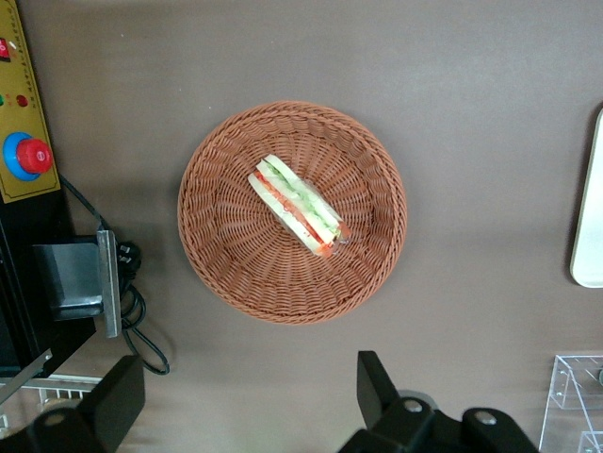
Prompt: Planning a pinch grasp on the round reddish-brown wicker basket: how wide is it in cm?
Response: around 29.2 centimetres

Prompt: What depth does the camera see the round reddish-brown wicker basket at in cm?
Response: around 53.2 centimetres

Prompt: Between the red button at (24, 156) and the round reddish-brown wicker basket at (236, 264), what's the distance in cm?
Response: around 29.0 centimetres

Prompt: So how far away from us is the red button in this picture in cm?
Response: around 43.3 centimetres

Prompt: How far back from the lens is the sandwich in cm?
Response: around 42.0 centimetres

